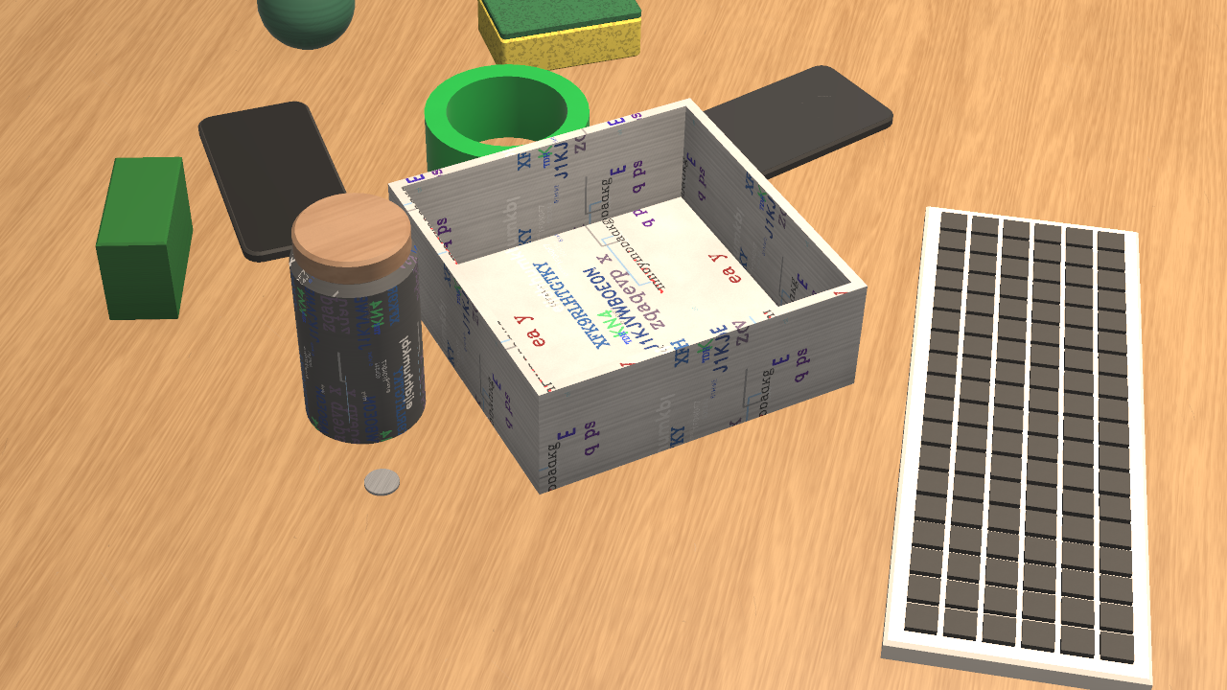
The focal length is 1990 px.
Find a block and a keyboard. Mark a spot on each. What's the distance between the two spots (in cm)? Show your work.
Block: pixel (145, 239), depth: about 112.5 cm
Keyboard: pixel (1024, 457), depth: about 107.0 cm
Difference in the image plane: about 50.1 cm
Depth difference = 112.5 - 107.0 = 5.5 cm
Total distance = sqrt(difference in the image plane^2 + depth difference^2) = sqrt(50.1^2 + 5.5^2) = 50.4 cm
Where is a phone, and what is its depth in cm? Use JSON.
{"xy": [799, 119], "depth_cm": 131.2}
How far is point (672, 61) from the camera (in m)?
1.375
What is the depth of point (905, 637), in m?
0.974
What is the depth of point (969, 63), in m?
1.381
